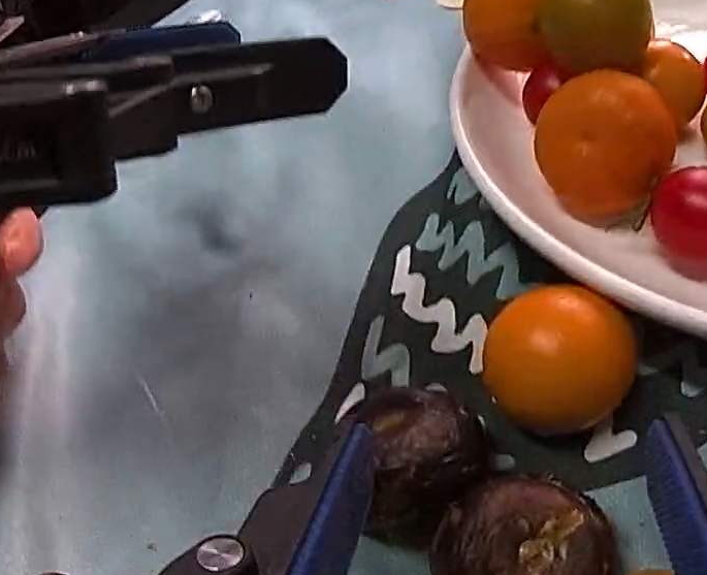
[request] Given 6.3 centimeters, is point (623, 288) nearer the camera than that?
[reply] no
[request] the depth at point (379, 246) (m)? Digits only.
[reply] 0.232
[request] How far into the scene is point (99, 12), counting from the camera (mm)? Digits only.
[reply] 3002
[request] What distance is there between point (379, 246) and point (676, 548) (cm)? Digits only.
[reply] 16.2
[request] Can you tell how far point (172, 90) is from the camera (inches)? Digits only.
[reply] 4.7
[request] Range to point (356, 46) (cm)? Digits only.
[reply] 34.3
